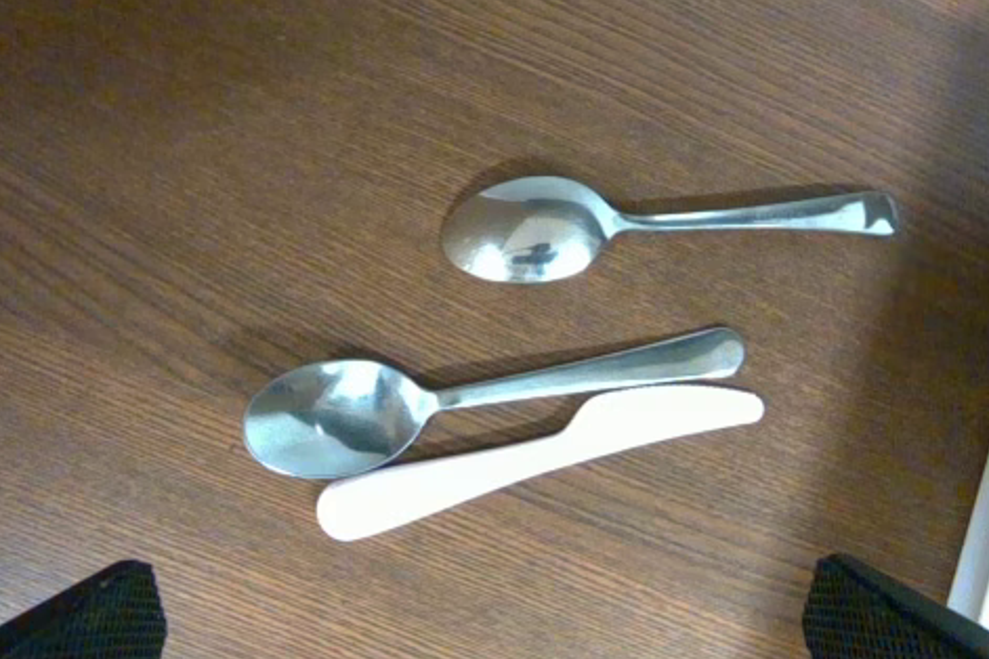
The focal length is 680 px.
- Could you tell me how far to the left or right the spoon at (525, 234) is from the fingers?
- The left/right displacement of the spoon at (525, 234) relative to the tool tip is 1.4 cm to the right.
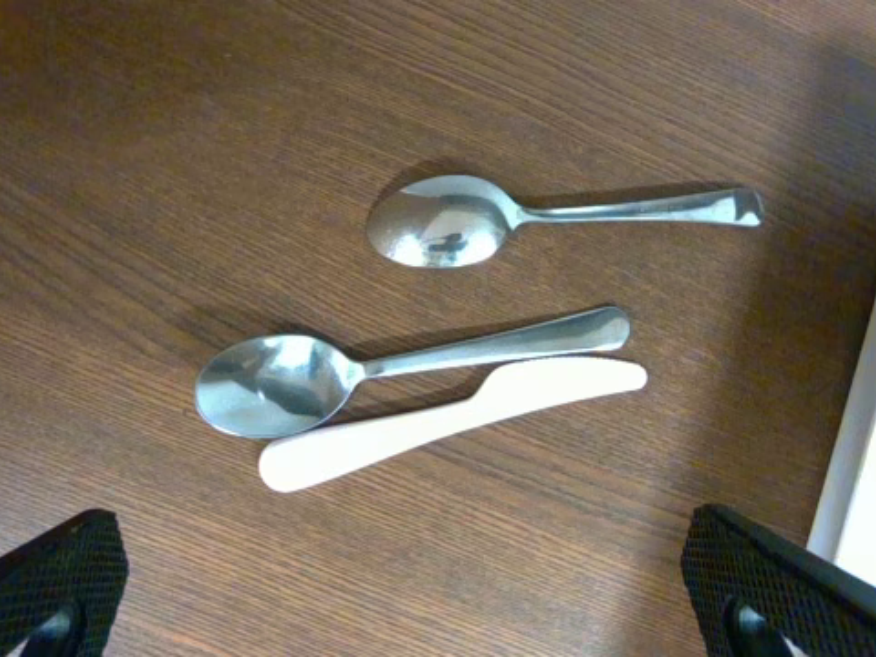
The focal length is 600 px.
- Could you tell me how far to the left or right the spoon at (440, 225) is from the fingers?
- The left/right displacement of the spoon at (440, 225) relative to the tool tip is 1.4 cm to the right.
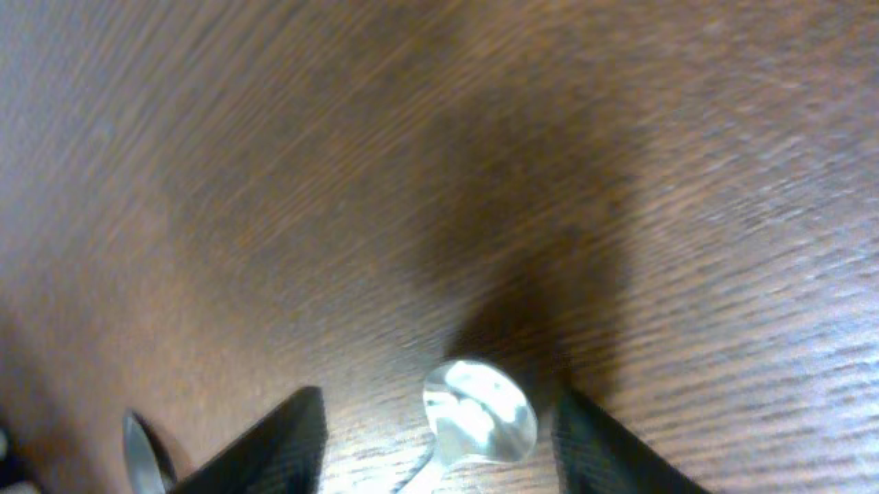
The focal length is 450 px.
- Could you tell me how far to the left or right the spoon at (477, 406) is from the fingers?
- The left/right displacement of the spoon at (477, 406) relative to the tool tip is 0.9 cm to the right.
